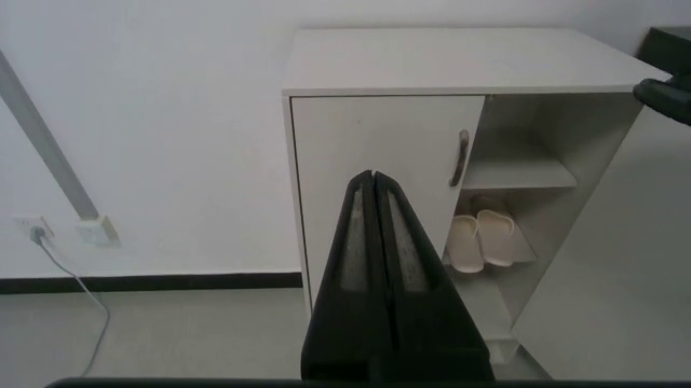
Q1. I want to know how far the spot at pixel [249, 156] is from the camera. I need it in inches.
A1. I'd estimate 35.9 inches.

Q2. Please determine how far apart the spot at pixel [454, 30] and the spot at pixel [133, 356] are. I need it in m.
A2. 1.249 meters or so.

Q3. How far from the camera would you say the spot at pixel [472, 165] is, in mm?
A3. About 748 millimeters.

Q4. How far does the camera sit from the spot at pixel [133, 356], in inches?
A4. The camera is 42.6 inches from the spot at pixel [133, 356].

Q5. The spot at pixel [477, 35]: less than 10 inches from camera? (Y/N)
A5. N

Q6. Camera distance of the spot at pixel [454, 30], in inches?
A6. I'd estimate 27.8 inches.

